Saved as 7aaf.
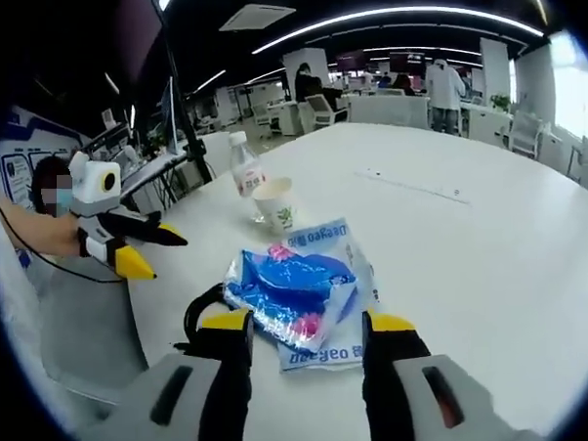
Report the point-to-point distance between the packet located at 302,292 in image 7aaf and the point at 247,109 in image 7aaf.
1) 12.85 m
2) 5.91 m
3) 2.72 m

2

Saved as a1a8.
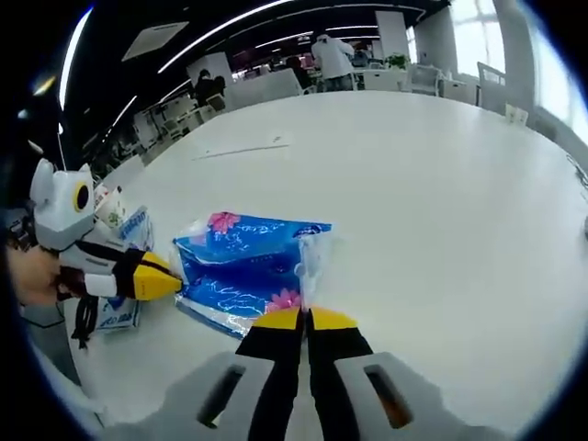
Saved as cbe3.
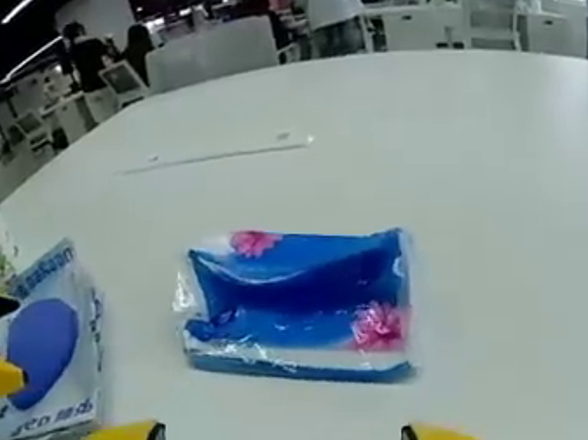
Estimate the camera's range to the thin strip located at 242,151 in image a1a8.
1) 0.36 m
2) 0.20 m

1

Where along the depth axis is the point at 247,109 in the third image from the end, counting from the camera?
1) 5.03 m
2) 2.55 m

1

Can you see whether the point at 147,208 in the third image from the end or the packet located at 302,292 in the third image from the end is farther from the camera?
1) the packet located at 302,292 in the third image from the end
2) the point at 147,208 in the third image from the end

2

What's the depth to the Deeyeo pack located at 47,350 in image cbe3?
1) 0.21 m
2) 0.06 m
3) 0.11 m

1

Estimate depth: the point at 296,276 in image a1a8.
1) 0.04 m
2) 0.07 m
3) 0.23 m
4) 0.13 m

4

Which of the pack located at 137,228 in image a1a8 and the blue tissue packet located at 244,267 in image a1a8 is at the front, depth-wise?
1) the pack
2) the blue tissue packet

2

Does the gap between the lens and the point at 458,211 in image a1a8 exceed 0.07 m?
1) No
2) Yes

2

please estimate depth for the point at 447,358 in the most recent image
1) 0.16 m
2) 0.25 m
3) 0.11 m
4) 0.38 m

1

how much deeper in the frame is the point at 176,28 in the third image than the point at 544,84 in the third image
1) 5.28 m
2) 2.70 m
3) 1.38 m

2

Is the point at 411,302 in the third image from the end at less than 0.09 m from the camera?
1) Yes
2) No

2

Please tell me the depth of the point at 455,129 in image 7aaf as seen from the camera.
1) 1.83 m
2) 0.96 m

1

